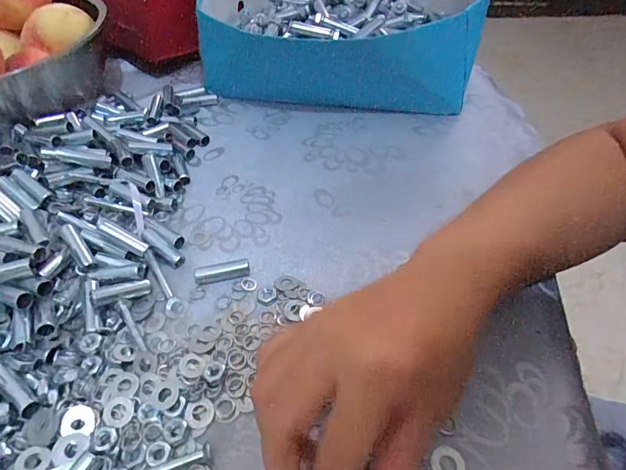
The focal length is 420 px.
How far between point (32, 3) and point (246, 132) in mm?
278

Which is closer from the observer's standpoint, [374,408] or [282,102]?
[374,408]

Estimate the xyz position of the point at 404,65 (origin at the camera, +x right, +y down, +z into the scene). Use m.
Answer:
(0.086, -0.161, 0.402)

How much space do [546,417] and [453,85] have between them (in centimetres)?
30.0

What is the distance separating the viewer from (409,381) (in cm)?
17.4

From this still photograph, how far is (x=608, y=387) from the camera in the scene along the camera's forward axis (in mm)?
1042

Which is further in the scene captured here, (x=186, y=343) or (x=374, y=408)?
(x=186, y=343)

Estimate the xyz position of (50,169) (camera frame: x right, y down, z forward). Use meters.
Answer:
(-0.216, -0.054, 0.336)

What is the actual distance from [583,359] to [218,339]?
3.545 ft

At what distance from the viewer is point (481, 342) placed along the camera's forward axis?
26.1cm

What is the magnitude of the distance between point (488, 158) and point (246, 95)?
0.845 ft

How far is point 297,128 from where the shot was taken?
42.9 cm

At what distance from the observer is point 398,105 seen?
43.4 centimetres

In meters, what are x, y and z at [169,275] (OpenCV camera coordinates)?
(-0.105, 0.029, 0.306)

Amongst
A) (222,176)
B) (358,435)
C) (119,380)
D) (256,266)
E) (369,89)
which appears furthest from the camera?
(369,89)

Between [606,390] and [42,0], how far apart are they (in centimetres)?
130.3

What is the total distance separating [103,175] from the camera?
362mm

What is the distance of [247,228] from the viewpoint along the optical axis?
0.341 m

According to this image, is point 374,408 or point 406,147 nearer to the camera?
point 374,408

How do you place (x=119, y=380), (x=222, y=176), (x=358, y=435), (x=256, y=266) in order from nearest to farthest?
(x=358, y=435) → (x=119, y=380) → (x=256, y=266) → (x=222, y=176)

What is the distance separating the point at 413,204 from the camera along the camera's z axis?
1.134 ft

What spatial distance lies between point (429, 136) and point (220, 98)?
0.233 m

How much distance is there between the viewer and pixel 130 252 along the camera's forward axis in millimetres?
312
